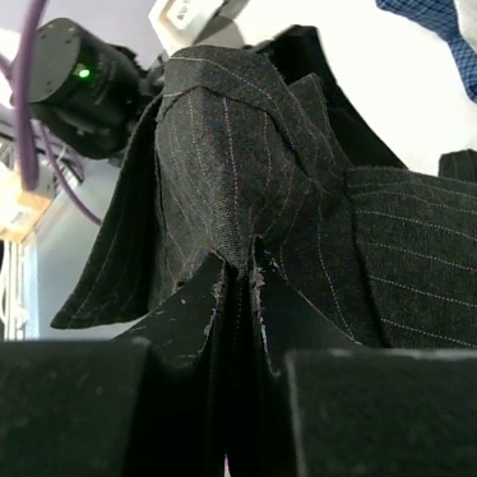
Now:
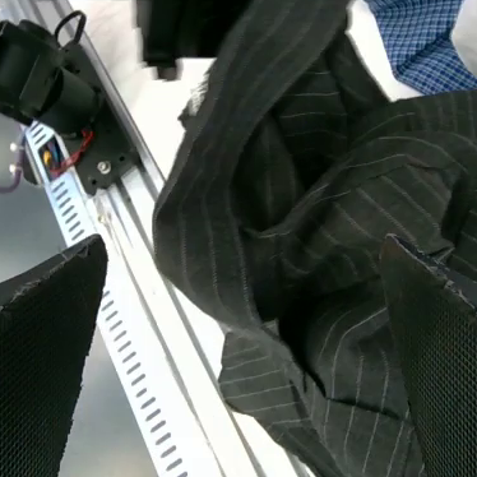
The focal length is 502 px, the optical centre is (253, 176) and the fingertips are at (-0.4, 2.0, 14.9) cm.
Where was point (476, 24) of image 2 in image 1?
[462, 13]
